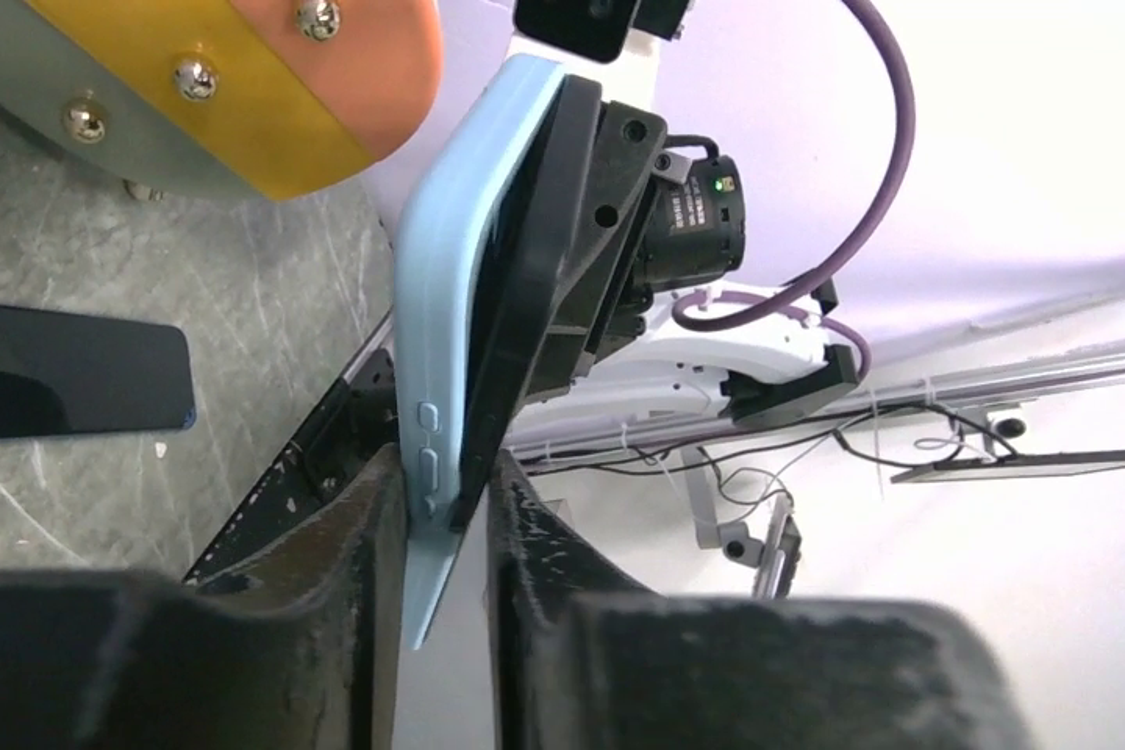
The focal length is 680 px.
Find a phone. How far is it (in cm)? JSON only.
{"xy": [64, 374], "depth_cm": 37.6}
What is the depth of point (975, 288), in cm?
77.9
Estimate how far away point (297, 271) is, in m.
0.616
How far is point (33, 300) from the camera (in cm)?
37.5
